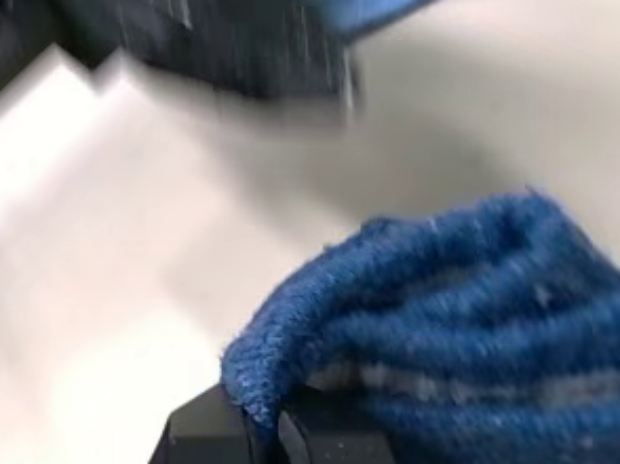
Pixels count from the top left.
* **camera depth of the spot at pixel column 279, row 211:** 22.8cm
* **estimated depth of the spot at pixel column 15, row 302:** 28.3cm
* **camera depth of the spot at pixel column 429, row 108:** 22.1cm
* **shallower of the spot at pixel column 591, row 410 and the spot at pixel column 11, row 30:** the spot at pixel column 591, row 410
